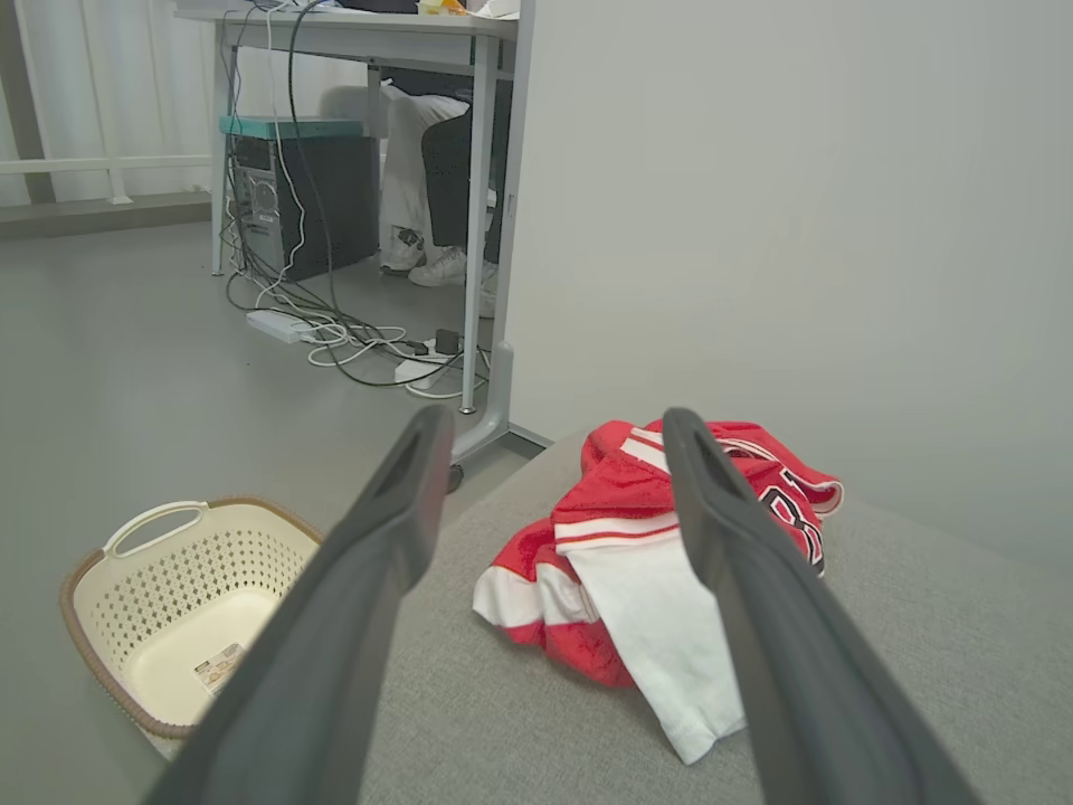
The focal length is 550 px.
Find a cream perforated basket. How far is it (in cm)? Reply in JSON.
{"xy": [169, 599], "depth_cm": 68.8}
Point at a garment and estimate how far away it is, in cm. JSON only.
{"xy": [591, 594], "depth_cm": 29.0}
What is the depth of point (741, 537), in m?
0.074
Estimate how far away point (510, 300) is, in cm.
102.1
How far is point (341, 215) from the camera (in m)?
2.050
